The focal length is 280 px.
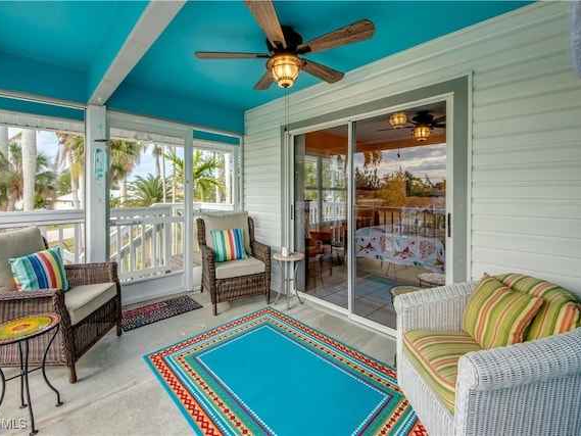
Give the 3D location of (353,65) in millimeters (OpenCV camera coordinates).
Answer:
(654, -1583, 2948)

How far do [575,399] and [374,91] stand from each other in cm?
270

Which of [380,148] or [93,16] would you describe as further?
[380,148]

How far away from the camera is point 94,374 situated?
214 centimetres

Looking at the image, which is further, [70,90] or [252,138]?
[252,138]

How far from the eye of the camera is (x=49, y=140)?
357cm

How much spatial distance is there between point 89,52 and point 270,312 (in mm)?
3231

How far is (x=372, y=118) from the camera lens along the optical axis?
9.92 ft

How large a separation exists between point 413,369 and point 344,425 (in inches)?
21.1

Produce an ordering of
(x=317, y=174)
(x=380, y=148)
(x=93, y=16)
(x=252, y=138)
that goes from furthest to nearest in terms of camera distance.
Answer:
(x=252, y=138), (x=317, y=174), (x=380, y=148), (x=93, y=16)

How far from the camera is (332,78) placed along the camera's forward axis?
2.47 m

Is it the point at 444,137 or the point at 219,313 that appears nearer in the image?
the point at 444,137

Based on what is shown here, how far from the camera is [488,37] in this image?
7.19 ft

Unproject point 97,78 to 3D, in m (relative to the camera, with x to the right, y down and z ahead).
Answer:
(-1.79, -1.29, 2.55)

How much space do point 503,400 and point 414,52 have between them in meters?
2.68

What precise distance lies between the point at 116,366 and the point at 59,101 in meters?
2.69

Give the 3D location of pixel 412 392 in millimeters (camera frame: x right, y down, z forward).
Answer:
(738, 1066, 1736)

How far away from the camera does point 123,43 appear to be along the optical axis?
1.88m

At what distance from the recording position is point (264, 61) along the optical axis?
2.78 m

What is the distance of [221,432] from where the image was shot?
5.40 feet

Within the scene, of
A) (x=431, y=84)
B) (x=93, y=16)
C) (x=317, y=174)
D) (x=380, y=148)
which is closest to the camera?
(x=93, y=16)

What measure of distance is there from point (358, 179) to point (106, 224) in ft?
9.81

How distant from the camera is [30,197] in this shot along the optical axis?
136 inches
